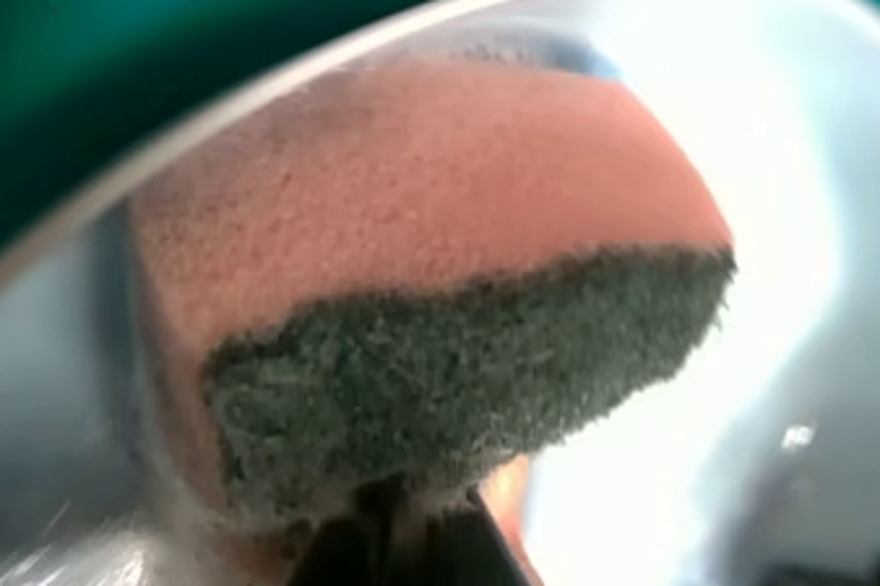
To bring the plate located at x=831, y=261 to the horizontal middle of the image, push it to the left.
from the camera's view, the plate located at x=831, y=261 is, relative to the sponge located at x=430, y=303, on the right.
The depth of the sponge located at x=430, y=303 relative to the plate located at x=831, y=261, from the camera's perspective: closer.
